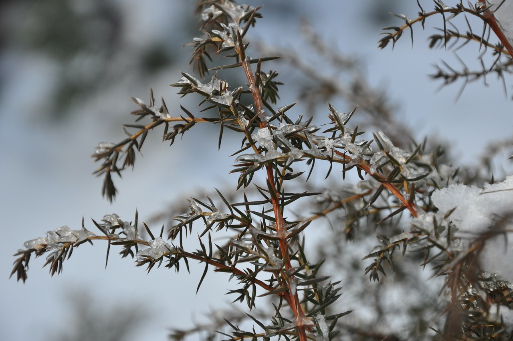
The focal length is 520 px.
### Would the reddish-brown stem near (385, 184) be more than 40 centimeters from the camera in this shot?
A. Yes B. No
B.

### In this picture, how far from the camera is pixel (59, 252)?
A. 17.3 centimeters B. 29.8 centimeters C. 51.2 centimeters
A.

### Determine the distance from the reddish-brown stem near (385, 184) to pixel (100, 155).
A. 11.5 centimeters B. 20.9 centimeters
A.

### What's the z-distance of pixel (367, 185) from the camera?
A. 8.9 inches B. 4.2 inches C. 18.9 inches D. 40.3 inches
A.

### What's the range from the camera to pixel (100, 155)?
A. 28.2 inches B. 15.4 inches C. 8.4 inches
C.

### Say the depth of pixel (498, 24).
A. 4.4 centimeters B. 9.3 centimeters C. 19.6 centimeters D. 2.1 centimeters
C.

